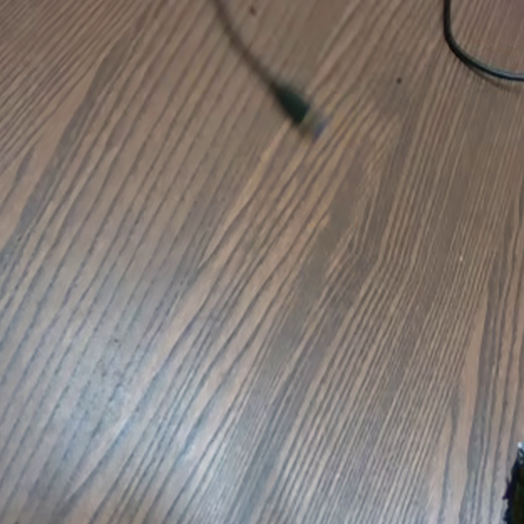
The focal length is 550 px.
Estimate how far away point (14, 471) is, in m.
0.26
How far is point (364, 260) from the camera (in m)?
0.33
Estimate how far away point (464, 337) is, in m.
0.33
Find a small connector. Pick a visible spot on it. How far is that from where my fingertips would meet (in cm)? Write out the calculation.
Where the fingertips would meet: pixel (247, 481), depth: about 9.5 cm
Small connector: pixel (297, 109), depth: about 36.2 cm
Forward = object depth - fingertip depth = 36.2 - 9.5 = 26.7 cm
Right of the fingertips: about 3.0 cm
Down from the fingertips: about -15.3 cm
Distance = sqrt(forward^2 + right^2 + down^2) = sqrt(26.7^2 + 3.0^2 + (-15.3)^2) = 30.9 cm
